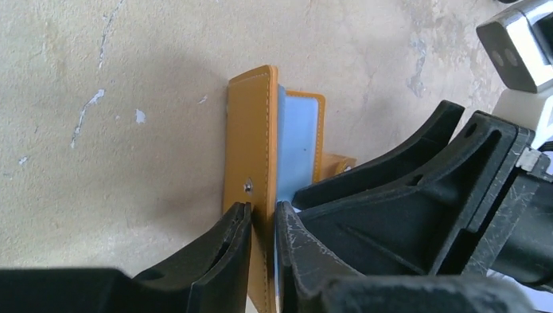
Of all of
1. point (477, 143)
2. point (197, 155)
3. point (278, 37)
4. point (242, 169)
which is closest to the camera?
point (477, 143)

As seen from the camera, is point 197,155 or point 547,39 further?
point 197,155

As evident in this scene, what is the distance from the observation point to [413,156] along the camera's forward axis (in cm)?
21.1

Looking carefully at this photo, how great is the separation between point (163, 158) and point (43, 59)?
0.07 meters

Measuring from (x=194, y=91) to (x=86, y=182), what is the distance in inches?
2.85

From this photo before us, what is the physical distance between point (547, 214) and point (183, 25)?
0.679 feet

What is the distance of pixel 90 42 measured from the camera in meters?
0.16

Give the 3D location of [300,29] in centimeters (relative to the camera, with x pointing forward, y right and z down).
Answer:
(23.6, 1.7, -8.9)

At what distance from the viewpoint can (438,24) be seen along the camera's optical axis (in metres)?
0.35

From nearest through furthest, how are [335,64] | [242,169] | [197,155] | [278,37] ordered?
[242,169] < [197,155] < [278,37] < [335,64]

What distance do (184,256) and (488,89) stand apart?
49.9 centimetres

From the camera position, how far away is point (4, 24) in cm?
13.8

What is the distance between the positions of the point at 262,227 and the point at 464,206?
8.9 cm

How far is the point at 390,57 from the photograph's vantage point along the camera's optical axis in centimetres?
30.6

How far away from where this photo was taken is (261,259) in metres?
0.14

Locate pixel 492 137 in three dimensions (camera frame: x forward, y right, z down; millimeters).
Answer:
(142, 91, -8)

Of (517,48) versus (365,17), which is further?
(365,17)

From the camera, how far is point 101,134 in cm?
16.6

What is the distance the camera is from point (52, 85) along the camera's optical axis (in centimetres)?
15.1

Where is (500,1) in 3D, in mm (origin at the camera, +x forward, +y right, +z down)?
(427, 288, -199)

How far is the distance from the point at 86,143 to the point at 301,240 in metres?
0.12

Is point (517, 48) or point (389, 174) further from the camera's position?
point (389, 174)

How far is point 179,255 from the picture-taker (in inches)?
3.39
